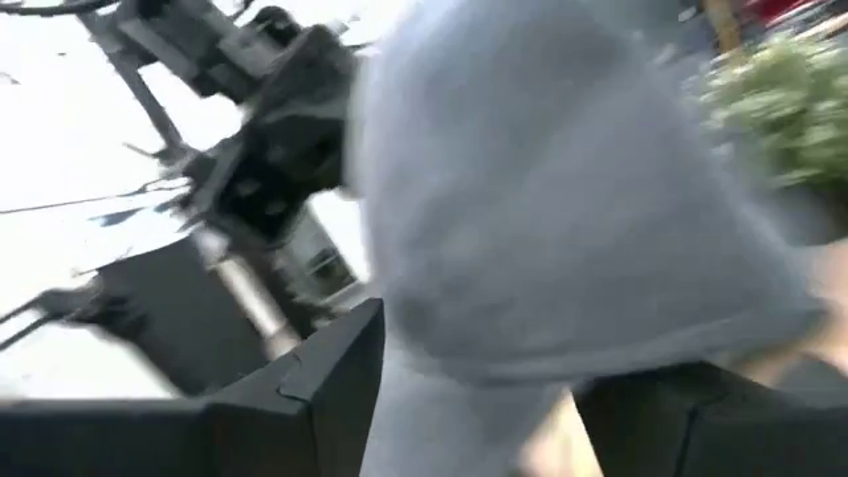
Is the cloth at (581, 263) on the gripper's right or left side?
Right
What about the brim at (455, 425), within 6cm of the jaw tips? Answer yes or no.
Yes
